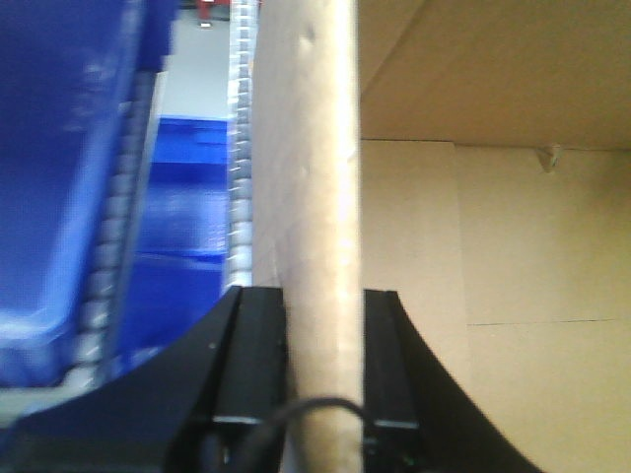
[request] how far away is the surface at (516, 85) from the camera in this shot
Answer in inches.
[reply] 11.2 inches
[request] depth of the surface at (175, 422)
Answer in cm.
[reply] 6.4 centimetres
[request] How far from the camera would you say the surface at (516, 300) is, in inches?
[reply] 13.7 inches
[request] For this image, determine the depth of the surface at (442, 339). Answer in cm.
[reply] 33.1 centimetres
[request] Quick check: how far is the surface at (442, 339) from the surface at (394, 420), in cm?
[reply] 27.5 centimetres
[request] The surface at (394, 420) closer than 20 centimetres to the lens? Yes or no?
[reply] yes
